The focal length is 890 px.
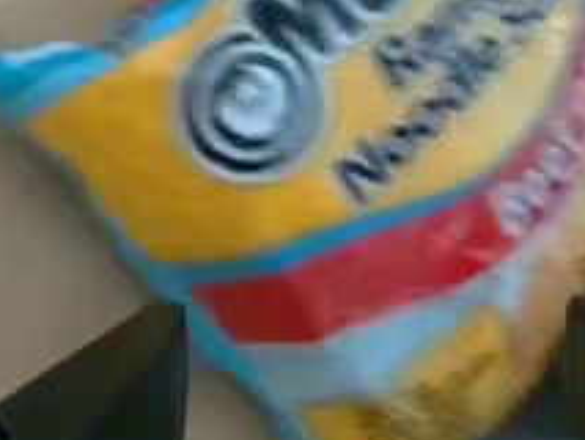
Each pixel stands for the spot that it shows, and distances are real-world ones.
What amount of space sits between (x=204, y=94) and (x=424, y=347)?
0.182 feet

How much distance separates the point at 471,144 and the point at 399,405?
0.145 feet

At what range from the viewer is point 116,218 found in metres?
0.134

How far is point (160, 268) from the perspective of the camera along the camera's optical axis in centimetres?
14.1

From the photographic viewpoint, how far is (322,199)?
13.1cm

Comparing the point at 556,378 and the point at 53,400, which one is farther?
the point at 556,378

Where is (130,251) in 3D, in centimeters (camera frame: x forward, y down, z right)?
(14.1, 0.5, -2.6)

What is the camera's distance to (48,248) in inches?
5.65

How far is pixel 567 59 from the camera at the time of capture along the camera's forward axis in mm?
158

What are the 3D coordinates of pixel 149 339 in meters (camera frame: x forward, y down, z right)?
(0.093, 0.012, -0.015)

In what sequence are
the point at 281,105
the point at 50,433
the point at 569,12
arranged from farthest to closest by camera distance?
the point at 569,12 > the point at 281,105 > the point at 50,433

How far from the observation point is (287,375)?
0.482 ft

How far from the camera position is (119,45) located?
126mm

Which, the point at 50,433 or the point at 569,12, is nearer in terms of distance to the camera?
the point at 50,433

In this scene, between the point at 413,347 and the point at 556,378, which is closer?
the point at 413,347

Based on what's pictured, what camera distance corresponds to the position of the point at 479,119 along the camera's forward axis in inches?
5.74

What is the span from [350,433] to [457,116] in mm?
55

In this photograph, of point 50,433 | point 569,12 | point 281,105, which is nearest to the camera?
point 50,433

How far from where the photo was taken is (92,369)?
86 mm

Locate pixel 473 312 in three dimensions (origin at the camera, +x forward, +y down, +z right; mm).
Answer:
(149, 15, 30)

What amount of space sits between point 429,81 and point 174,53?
1.62 inches

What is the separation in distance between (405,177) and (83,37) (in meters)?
0.059

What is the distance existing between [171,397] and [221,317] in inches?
1.85
